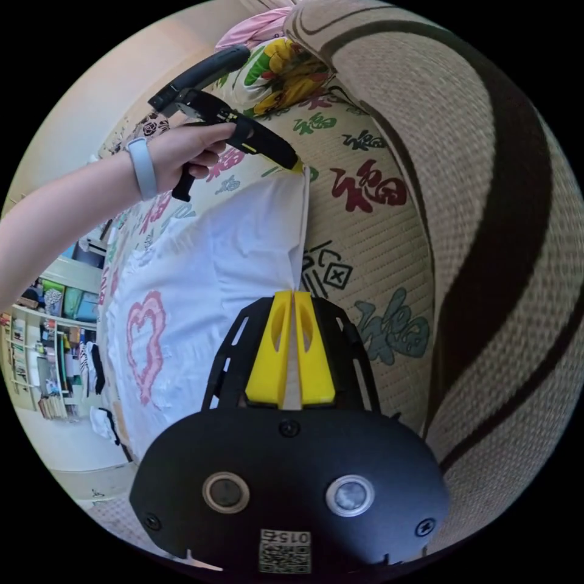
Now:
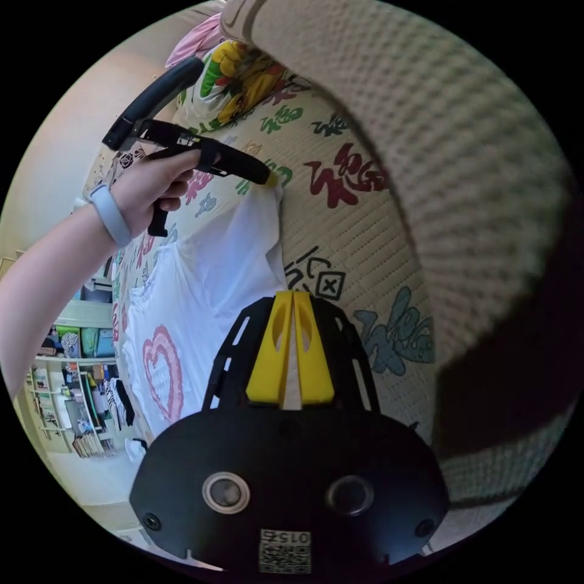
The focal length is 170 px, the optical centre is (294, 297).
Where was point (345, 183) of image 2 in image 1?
[363, 193]
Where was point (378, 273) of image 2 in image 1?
[380, 272]
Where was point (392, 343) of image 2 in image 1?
[385, 334]
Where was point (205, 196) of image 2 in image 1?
[229, 177]
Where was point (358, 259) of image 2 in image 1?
[365, 257]
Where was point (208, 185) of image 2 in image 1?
[234, 168]
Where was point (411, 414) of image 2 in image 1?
[395, 404]
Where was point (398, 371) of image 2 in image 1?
[388, 361]
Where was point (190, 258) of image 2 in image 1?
[202, 230]
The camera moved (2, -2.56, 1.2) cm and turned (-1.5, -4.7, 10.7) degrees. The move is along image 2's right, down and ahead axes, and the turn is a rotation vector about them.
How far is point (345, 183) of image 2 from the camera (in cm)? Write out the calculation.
Match in image 1: (363, 193)
Lens distortion: too large to triangulate
Depth ≈ 16.4 cm
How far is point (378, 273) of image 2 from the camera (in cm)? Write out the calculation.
Match in image 1: (380, 272)
Lens distortion: too large to triangulate
Depth ≈ 14.2 cm
